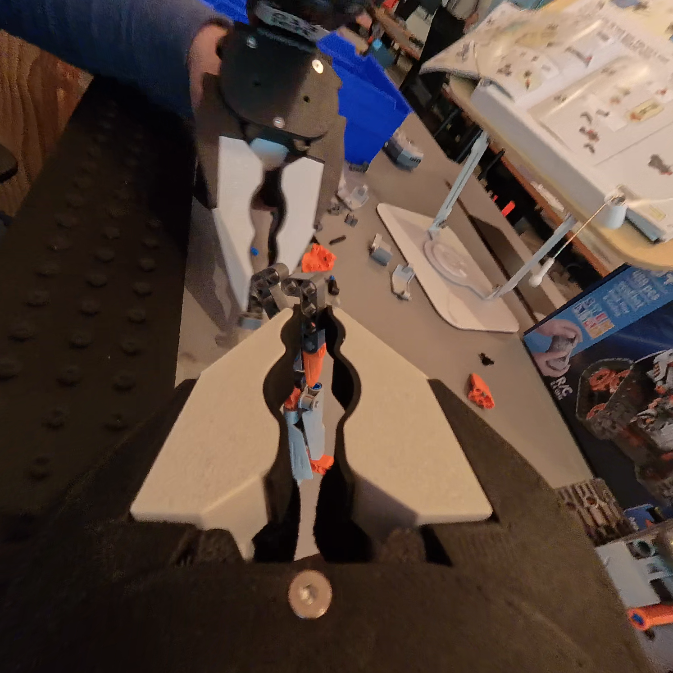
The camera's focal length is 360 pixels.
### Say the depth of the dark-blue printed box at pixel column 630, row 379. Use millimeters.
~386 mm

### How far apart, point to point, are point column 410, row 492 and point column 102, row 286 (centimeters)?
~21.0 cm

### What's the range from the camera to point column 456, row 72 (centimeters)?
~44.0 cm

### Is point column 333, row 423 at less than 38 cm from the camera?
yes

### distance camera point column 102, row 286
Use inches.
~8.0 in

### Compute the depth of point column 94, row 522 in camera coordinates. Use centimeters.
~5.8 cm

